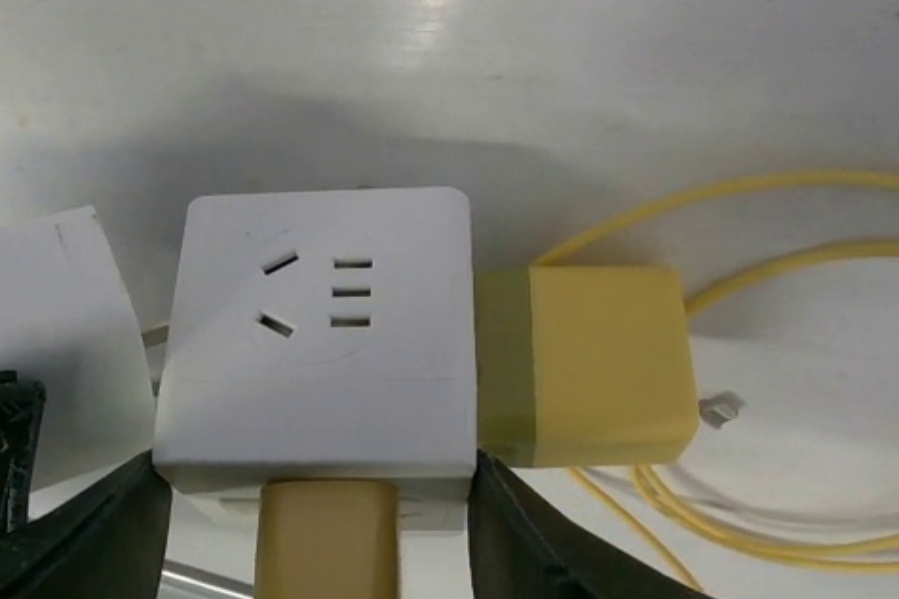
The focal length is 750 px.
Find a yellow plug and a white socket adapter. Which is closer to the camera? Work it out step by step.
Yellow plug: at (582, 348), depth ≈ 15.8 cm
White socket adapter: at (320, 348), depth ≈ 13.7 cm
Depths: 13.7 < 15.8
Answer: white socket adapter
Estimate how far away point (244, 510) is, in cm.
14.8
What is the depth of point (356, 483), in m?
0.132
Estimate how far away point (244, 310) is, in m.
0.143
